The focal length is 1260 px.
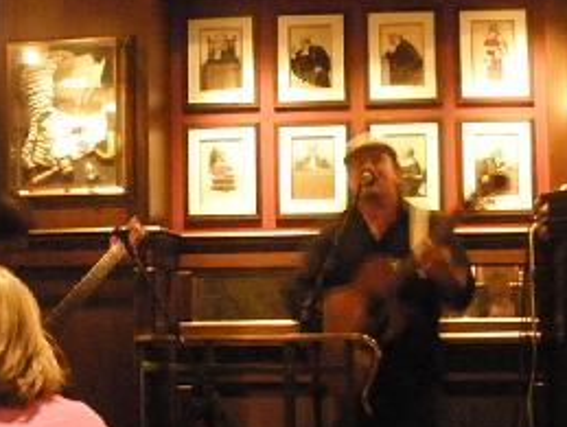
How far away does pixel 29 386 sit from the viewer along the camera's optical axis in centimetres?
223

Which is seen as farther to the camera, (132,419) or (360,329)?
(132,419)

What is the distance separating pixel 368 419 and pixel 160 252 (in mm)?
1644

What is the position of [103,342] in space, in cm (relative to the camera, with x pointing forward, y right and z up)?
(602, -87, -62)

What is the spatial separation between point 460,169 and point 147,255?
1671mm

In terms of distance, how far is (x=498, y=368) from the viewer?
230 inches

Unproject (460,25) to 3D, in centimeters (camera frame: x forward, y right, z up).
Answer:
(647, 90, 96)

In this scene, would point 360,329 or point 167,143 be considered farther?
point 167,143

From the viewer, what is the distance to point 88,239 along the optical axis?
6.07 m

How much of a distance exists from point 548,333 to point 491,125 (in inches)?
72.6

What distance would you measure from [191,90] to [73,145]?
28.4 inches

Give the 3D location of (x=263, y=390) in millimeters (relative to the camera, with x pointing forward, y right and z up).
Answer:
(6029, -95, -857)

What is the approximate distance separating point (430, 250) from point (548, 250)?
450mm

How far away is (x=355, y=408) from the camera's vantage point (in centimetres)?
453

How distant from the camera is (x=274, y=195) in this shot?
21.2 ft

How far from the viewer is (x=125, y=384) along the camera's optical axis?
5.99 meters

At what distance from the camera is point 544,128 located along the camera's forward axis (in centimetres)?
639

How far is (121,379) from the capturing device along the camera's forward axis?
5999 mm

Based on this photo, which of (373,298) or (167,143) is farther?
(167,143)

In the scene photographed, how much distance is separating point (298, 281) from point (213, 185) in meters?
1.50

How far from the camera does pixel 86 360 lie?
6.04m
